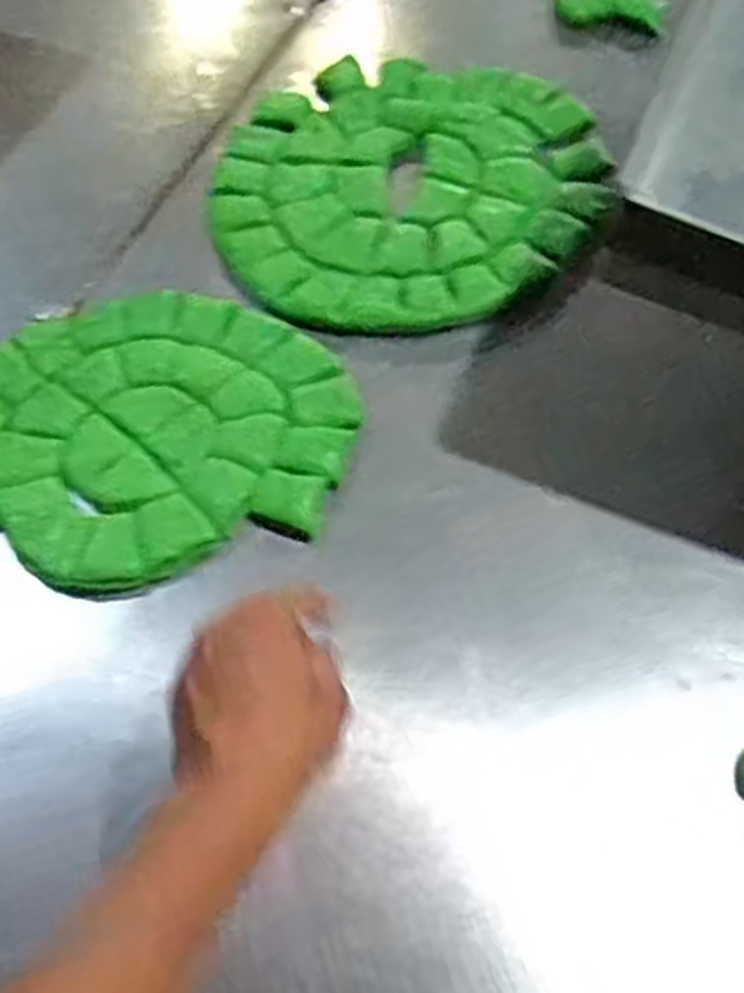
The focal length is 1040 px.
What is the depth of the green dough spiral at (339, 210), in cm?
79.2
